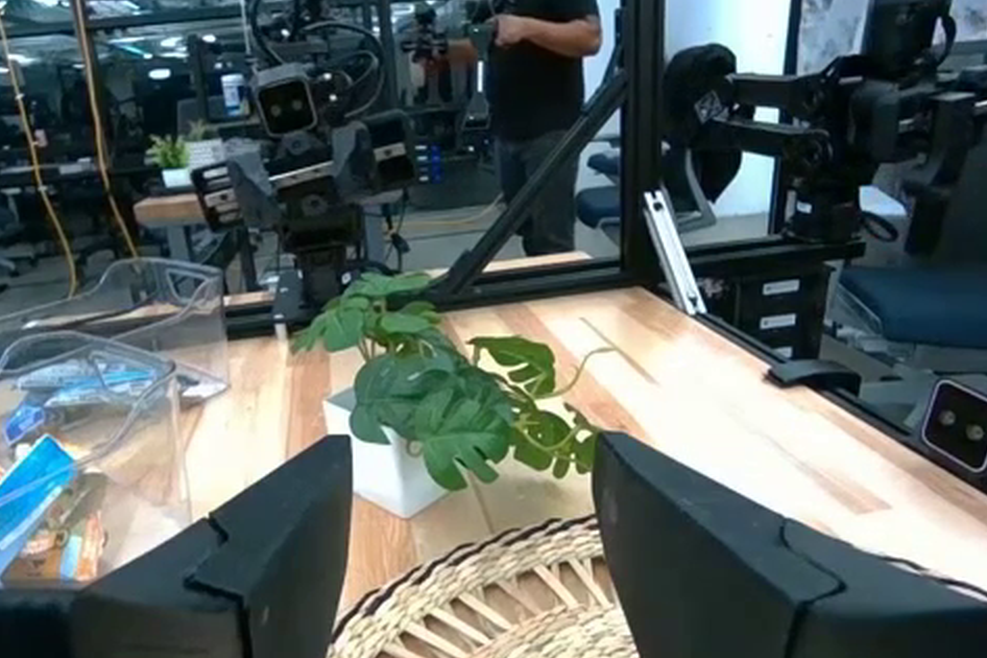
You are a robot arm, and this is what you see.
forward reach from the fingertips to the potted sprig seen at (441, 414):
205 millimetres
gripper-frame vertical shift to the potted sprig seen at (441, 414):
down: 88 millimetres
